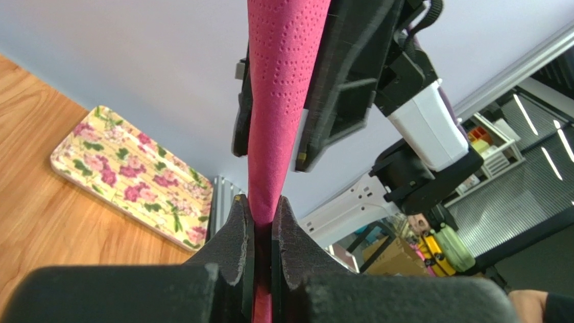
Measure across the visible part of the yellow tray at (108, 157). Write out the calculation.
Actual size ≈ 30.1 cm
Opposite edges: (71, 133), (208, 216)
Apparent size = √((208 - 71)² + (216 - 133)²) = 160 px
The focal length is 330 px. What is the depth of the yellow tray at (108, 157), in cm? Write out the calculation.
Distance = focal length × actual size / apparent size = 330 × 30.1 / 160 = 62.1 cm
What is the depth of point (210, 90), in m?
0.71
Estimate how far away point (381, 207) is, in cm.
48.9
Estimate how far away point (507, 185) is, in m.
4.03
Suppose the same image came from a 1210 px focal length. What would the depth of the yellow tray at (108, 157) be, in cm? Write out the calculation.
Distance = focal length × actual size / apparent size = 1210 × 30.1 / 160 = 227.6 cm
